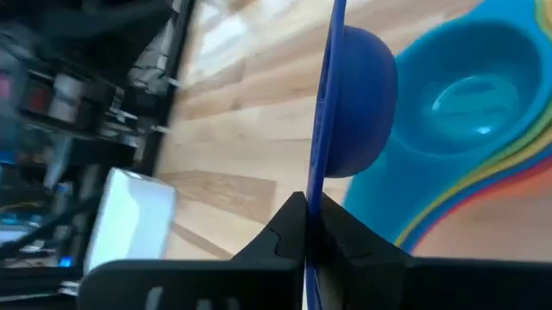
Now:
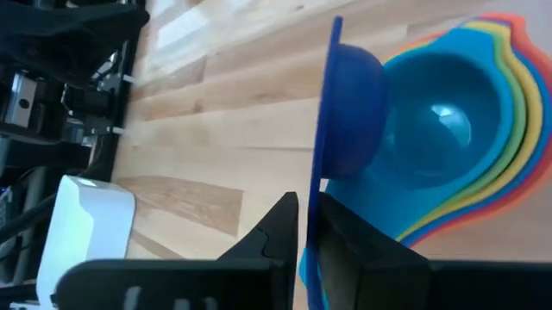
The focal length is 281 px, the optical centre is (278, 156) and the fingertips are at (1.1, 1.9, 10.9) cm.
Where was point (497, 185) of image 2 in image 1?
[537, 146]
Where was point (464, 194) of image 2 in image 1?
[499, 158]
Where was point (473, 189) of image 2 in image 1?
[509, 151]
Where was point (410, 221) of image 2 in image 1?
[431, 196]
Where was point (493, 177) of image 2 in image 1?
[532, 141]
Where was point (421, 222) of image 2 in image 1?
[445, 196]
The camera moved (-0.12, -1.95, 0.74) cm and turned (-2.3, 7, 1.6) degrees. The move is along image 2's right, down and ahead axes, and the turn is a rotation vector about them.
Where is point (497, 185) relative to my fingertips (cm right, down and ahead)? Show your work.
Same point in image 1: (537, 146)
Lens distortion: small
With the camera's turn undone = (537, 146) rotated by (2.3, -7, -1.6) degrees = (480, 130)
Shift in y = 130 - 185 = -55 px
Pixels from centre = 130 - 156 = -26 px
Depth = (focal length × move down - pixels from centre × move ahead) / shift = (281 × (-1.95) - (-26) × 0.74) / (-55) = (-547.95 - (-19.24)) / (-55) = -528.71 / (-55) = 9.6 cm
Right of the camera = (x - centre x) × depth / focal length = (497 - 278) × 9.6 / 281 = 7.5 cm
Down from the camera = (y - centre y) × depth / focal length = (185 - 156) × 9.6 / 281 = 1.0 cm
Offset = (right, down, depth) - fingertips = (7.5, 1.0, 9.6) - (1.1, 1.9, 10.9) = (6.4, -0.9, -1.3) cm
Is that point where the fingertips would close? no
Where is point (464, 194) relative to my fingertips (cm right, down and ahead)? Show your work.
Same point in image 1: (499, 158)
Lens distortion: small
With the camera's turn undone = (499, 158) rotated by (2.3, -7, -1.6) degrees = (448, 142)
Shift in y = 142 - 194 = -52 px
Pixels from centre = 142 - 156 = -14 px
Depth = (focal length × move down - pixels from centre × move ahead) / shift = (281 × (-1.95) - (-14) × 0.74) / (-52) = (-547.95 - (-10.36)) / (-52) = -537.59 / (-52) = 10.3 cm
Right of the camera = (x - centre x) × depth / focal length = (464 - 278) × 10.3 / 281 = 6.8 cm
Down from the camera = (y - centre y) × depth / focal length = (194 - 156) × 10.3 / 281 = 1.4 cm
Offset = (right, down, depth) - fingertips = (6.8, 1.4, 10.3) - (1.1, 1.9, 10.9) = (5.7, -0.5, -0.6) cm
Is that point where the fingertips would close? no
